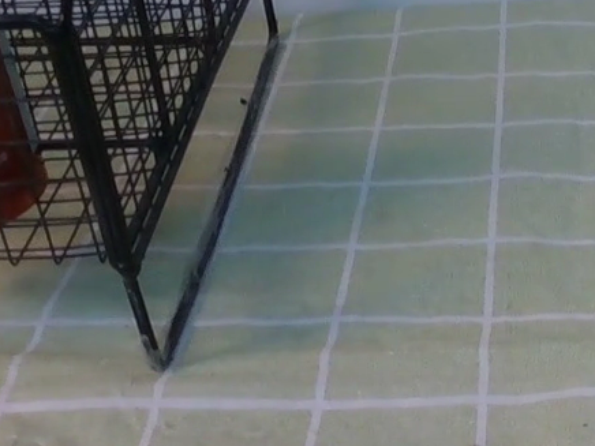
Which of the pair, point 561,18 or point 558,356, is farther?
point 561,18

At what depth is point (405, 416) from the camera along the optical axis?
14.44 inches

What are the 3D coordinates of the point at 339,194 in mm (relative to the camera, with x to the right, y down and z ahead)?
(16, -11, 480)

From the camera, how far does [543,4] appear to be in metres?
0.611

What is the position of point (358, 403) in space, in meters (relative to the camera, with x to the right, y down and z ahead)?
(0.018, 0.055, 0.375)

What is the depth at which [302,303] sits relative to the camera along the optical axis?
0.421 m

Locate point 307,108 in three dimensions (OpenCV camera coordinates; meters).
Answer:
(0.005, -0.051, 0.546)

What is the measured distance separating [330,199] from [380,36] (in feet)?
0.500

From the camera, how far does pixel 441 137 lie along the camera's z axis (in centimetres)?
50.9

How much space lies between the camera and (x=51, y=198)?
1.585ft

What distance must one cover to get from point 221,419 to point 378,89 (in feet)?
0.729

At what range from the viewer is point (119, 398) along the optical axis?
0.390 m

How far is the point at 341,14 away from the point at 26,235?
0.227 metres

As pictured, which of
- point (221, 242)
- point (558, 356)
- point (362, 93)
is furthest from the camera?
point (362, 93)

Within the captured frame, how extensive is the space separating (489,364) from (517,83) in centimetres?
19.5

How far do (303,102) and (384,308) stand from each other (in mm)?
161

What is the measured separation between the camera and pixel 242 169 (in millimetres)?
505

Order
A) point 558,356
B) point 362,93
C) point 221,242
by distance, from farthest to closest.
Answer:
point 362,93 → point 221,242 → point 558,356

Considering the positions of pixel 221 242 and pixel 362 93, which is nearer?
pixel 221 242

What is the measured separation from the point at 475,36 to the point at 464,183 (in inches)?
5.44

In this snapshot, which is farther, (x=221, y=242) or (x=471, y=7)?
(x=471, y=7)

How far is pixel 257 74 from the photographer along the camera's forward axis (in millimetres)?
574

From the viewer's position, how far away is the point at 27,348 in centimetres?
41.8
